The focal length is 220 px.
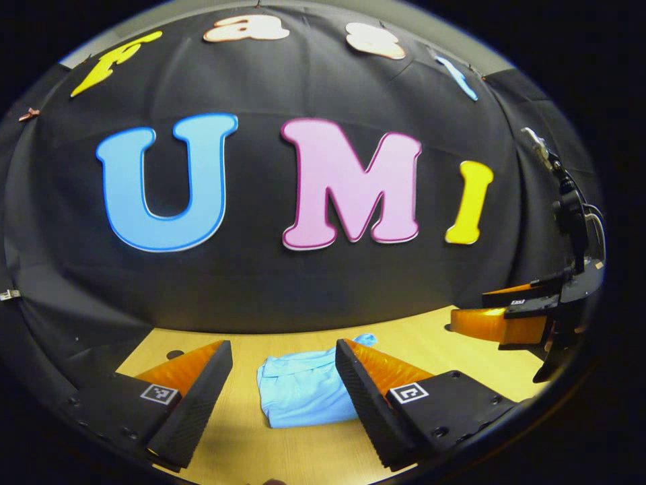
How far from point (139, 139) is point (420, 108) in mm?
719

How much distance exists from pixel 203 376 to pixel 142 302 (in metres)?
0.510

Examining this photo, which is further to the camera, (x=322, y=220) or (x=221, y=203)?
(x=322, y=220)

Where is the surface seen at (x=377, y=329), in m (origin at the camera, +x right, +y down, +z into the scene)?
(0.176, 0.294, 0.603)

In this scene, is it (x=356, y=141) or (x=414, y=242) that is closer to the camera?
(x=356, y=141)

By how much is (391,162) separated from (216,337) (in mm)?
691

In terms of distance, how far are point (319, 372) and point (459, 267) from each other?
1.850 feet

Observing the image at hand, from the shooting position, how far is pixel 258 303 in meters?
0.478

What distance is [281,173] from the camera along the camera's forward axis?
0.399 meters

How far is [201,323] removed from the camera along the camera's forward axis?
1.567ft

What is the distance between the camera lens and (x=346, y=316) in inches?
22.18

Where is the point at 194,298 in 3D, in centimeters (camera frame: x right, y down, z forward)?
(-29.6, 15.1, 42.9)

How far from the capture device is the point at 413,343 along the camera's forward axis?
20.29 inches

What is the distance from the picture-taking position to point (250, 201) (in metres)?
0.392

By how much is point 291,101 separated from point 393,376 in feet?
1.703

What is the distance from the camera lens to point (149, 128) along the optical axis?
28.6 cm

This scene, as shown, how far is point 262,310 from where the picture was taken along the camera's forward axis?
49.1 cm

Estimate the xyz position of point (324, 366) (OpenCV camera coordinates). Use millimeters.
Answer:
(14, 324, 429)

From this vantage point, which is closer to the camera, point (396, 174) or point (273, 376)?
point (273, 376)

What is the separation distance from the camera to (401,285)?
56.6 cm

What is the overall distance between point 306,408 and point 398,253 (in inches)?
17.57
